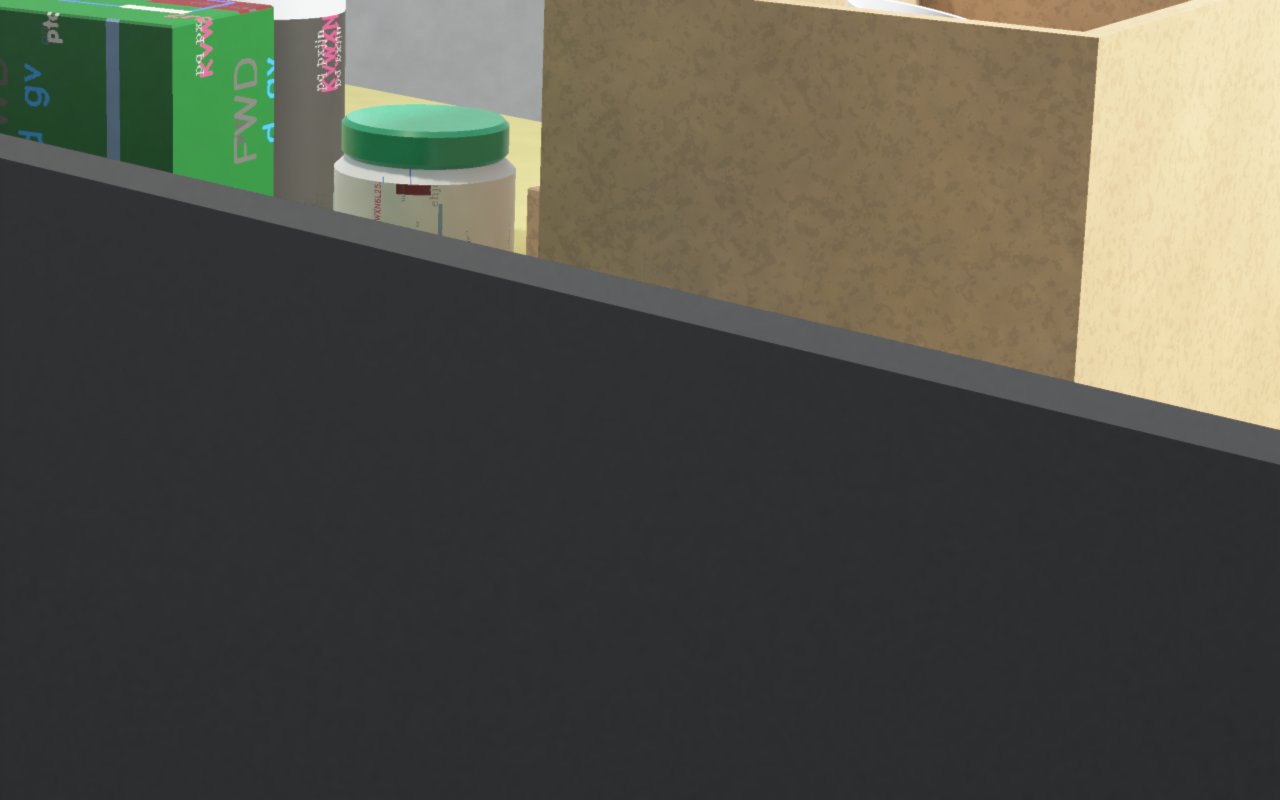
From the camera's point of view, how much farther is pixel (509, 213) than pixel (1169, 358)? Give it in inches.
~6.7 in
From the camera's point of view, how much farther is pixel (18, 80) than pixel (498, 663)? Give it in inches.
~12.0 in
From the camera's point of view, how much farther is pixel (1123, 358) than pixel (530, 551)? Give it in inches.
~14.4 in
